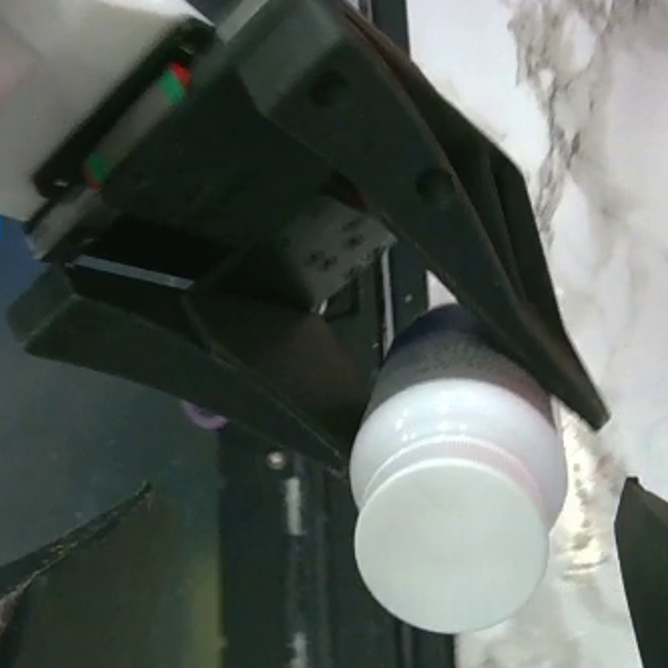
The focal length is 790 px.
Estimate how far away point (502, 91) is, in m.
0.49
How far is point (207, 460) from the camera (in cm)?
52.9
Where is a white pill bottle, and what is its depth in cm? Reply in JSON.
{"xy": [456, 474], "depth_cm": 15.4}
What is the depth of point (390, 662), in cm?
44.2
